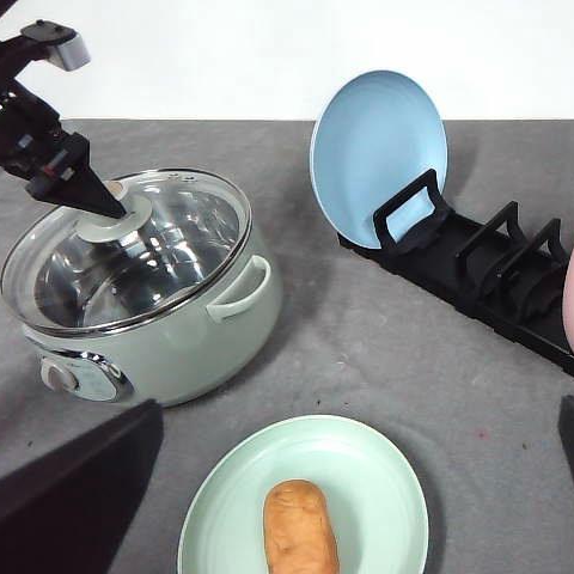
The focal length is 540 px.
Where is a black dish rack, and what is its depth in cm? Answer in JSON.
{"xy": [506, 287], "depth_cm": 53.9}
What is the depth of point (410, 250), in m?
0.648
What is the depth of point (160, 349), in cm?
48.1
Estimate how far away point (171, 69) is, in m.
0.958
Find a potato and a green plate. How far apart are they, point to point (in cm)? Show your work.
Potato: pixel (300, 526), depth ≈ 40.5 cm
Green plate: pixel (362, 466), depth ≈ 47.7 cm
Difference in the image plane ≈ 5.1 cm
Depth difference = 47.7 − 40.5 = 7.2 cm
Total distance = √(difference in the image plane² + depth difference²) = √(5.1² + 7.2²) = 8.8 cm
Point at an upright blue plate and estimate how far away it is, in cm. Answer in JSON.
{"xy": [378, 144], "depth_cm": 64.8}
